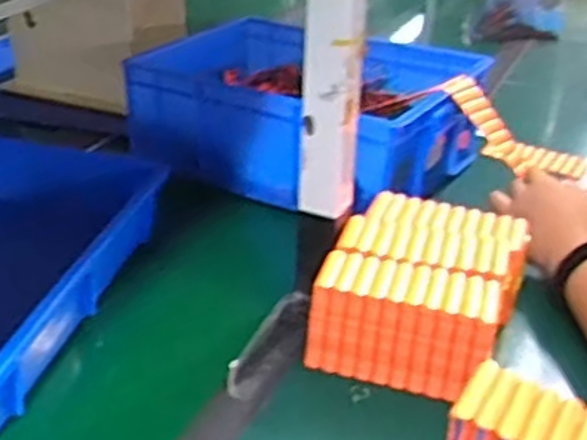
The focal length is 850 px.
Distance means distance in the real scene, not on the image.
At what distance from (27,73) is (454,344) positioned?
0.917 metres

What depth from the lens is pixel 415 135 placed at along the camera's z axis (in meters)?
0.975

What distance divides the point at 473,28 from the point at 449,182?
2.496ft

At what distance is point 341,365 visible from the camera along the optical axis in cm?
76.6

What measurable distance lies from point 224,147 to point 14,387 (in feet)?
1.603

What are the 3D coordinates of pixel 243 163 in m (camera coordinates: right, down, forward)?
(-0.063, -0.072, 1.078)

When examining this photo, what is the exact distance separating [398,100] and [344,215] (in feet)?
1.131

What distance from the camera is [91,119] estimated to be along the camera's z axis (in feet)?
4.445

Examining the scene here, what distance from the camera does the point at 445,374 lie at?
2.457 feet

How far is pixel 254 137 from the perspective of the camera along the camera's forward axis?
105.5cm

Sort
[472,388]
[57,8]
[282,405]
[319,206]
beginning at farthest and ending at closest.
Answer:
[57,8] > [319,206] > [282,405] > [472,388]

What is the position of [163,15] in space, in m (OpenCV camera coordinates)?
(-0.211, -0.333, 1.364)

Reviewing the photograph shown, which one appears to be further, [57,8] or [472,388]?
[57,8]

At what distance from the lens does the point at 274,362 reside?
0.777 meters

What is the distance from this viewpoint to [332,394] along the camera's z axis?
74.9 cm

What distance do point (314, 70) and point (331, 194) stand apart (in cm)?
12.3

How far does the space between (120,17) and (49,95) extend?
206 mm

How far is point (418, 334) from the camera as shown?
73.8 cm

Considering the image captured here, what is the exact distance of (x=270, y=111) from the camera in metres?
1.029

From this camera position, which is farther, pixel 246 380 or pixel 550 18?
pixel 550 18

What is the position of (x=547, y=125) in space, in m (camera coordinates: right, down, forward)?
(0.694, -0.260, 2.373)

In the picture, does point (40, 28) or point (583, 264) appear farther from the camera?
point (40, 28)

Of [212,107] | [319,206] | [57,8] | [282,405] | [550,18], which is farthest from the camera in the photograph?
[550,18]
